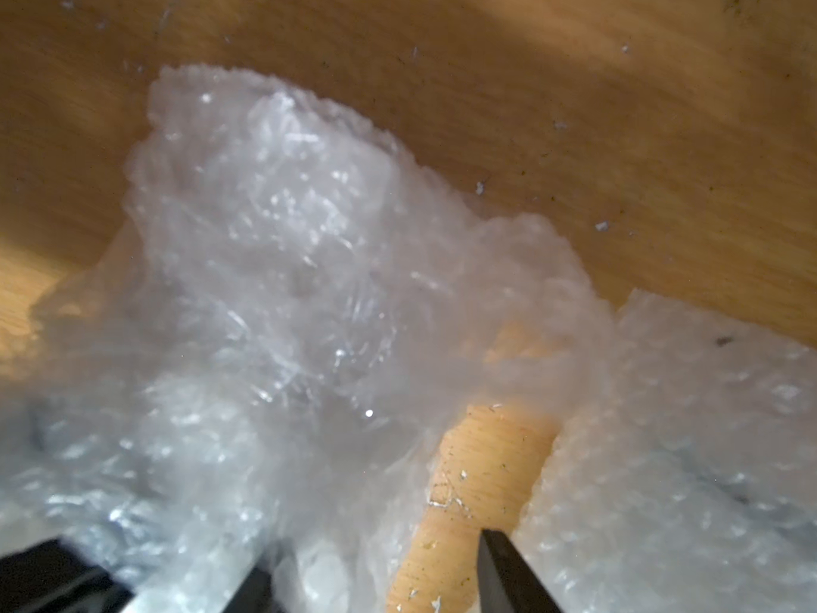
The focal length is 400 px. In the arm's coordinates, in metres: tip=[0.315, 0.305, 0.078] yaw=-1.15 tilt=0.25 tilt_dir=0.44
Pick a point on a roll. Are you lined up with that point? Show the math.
Roll: at (729, 501)
Spot straight below the gripper: (379, 423)
Gap right in the picture ≈ 0.077 m
Gap up in the picture ≈ 0.017 m (measured parallel to the ground, though from here the point appears below the landing spot)
Picture right, in the arm's axes = (cos(yaw), sin(yaw)) = (cos(-1.15), sin(-1.15)) = (0.408, -0.913)
Picture up, in the arm's axes = (-sin(yaw), cos(yaw)) = (0.913, 0.408)
Move = gap right * picture right + gap up * picture up = 0.077 * (0.408, -0.913) + 0.017 * (0.913, 0.408) = (0.047, -0.063) m
Goal = tip + move = (0.315, 0.305) + (0.047, -0.063) = (0.362, 0.242) m
Distance to move = sqrt(0.047^2 + (-0.063)^2) = 0.079 m
Lined up (within 0.02 m)? 0.079 >= 0.02, so no
